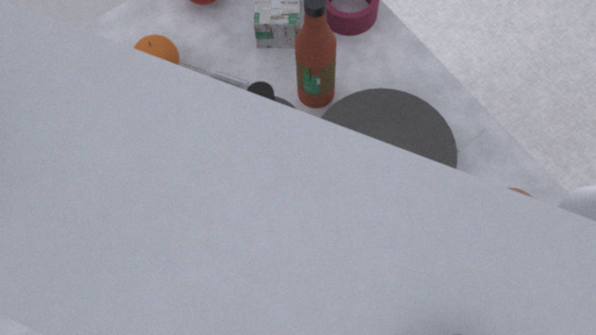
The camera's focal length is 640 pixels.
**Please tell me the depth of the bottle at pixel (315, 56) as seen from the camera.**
~35.4 inches.

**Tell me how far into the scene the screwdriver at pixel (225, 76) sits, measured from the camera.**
~41.2 inches.

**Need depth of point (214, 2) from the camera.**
~44.2 inches.

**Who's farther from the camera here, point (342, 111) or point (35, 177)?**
Point (342, 111).

